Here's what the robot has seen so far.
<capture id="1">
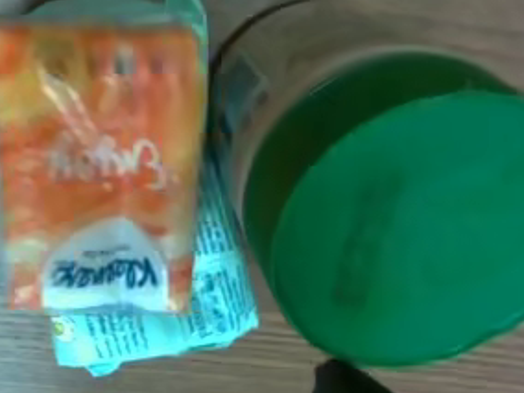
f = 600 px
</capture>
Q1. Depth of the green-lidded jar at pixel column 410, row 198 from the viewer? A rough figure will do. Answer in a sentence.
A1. The depth is 124 millimetres.

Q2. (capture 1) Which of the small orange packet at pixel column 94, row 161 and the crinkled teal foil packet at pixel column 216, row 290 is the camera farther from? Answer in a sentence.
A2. The more distant is the crinkled teal foil packet.

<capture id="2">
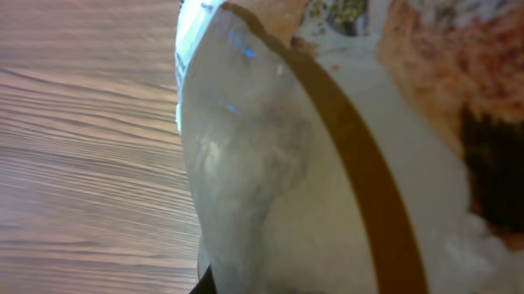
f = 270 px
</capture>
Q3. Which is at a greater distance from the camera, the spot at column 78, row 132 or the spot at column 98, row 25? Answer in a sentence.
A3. The spot at column 78, row 132 is further away.

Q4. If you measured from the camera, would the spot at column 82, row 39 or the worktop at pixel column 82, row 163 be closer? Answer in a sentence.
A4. The nearer one is the spot at column 82, row 39.

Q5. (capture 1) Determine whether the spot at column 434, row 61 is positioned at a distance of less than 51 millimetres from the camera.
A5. no

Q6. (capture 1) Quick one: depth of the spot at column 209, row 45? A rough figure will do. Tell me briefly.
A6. Close to 182 millimetres.

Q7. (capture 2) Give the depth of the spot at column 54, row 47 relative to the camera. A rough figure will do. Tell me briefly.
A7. 206 millimetres, roughly.

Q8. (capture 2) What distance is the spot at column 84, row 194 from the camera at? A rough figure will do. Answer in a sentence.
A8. That's 246 millimetres.

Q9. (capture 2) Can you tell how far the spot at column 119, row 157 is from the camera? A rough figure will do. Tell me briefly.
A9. Somewhere near 227 millimetres.

